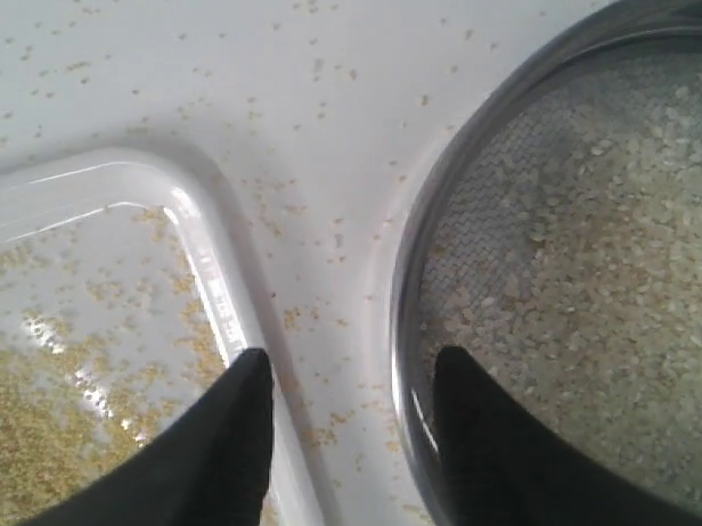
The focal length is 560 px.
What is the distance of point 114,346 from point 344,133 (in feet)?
0.36

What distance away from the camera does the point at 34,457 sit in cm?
19.9

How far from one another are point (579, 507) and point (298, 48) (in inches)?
6.48

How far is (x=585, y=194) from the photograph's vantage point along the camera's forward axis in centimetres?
19.4

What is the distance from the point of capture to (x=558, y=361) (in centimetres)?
20.0

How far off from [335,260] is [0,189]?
113mm

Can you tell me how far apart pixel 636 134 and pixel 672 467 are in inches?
4.69

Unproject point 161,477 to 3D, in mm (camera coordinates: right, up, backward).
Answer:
(-24, -27, -72)

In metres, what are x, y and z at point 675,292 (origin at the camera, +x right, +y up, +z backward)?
(0.113, -0.010, -0.199)

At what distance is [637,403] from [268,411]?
15.0cm

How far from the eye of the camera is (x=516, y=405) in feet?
0.30

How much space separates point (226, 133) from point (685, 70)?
0.16 meters

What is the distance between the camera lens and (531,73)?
180 millimetres

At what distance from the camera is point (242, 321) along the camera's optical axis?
19.5cm

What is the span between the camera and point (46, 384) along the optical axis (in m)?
0.20

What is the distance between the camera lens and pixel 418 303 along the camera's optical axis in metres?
0.20

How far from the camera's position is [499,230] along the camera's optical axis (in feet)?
0.64

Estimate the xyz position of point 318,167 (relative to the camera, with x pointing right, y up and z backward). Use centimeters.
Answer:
(-1.1, 3.3, -19.4)
